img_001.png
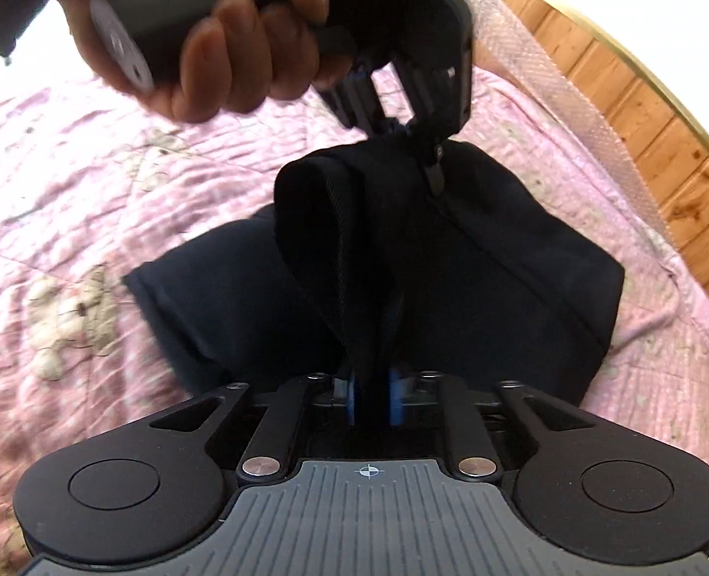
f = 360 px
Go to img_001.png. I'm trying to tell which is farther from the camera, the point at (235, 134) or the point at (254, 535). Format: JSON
{"value": "point at (235, 134)"}
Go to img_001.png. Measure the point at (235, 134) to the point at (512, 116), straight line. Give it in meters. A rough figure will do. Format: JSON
{"value_m": 0.46}
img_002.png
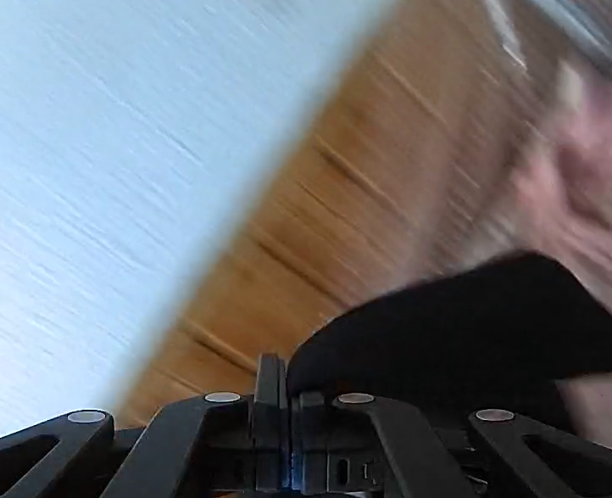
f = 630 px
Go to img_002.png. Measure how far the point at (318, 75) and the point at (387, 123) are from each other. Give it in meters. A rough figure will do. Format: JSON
{"value_m": 0.07}
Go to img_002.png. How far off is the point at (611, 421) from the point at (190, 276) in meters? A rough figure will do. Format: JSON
{"value_m": 0.31}
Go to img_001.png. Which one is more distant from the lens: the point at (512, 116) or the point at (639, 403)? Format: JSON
{"value": "point at (512, 116)"}
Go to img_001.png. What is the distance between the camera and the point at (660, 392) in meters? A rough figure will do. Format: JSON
{"value_m": 0.35}
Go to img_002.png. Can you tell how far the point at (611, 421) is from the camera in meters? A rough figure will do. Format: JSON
{"value_m": 0.34}
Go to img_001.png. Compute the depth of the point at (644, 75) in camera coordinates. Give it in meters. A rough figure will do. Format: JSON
{"value_m": 0.37}
